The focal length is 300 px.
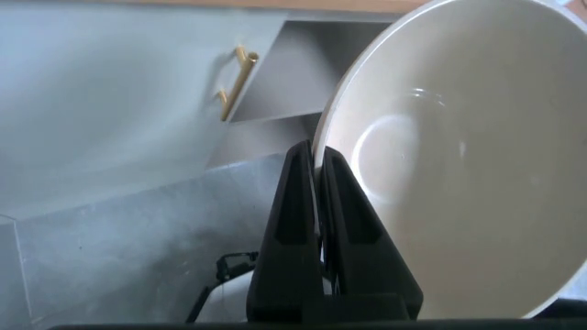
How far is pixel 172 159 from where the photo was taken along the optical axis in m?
0.57

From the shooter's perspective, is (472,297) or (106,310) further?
(106,310)

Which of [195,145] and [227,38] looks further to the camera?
[195,145]

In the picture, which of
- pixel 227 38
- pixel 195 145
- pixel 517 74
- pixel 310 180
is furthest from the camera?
pixel 195 145

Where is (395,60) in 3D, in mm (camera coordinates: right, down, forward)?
(48, -50, 137)

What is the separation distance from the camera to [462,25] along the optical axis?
12.5cm

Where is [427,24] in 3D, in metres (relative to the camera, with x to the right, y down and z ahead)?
(0.056, -0.059, 0.121)

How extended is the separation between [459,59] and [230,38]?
0.22 metres

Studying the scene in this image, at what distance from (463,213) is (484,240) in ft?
0.06

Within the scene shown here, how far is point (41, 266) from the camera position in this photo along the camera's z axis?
699mm

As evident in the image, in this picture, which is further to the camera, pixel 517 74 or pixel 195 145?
pixel 195 145

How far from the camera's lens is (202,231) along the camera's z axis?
0.88 m

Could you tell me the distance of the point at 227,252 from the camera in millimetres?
907

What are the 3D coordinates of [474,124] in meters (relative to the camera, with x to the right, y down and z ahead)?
(0.099, -0.024, 0.161)

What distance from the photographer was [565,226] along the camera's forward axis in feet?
0.47

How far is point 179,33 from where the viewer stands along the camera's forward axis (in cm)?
25.7

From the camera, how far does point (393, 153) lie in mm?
167

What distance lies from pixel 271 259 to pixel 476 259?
0.14 m

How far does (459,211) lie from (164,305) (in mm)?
853

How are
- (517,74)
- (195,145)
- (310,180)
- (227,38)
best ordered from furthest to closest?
(195,145) > (227,38) > (517,74) > (310,180)

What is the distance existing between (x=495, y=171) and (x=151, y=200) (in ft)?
2.78

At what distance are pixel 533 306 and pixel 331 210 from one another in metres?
0.12

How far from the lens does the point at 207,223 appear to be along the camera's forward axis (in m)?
0.89
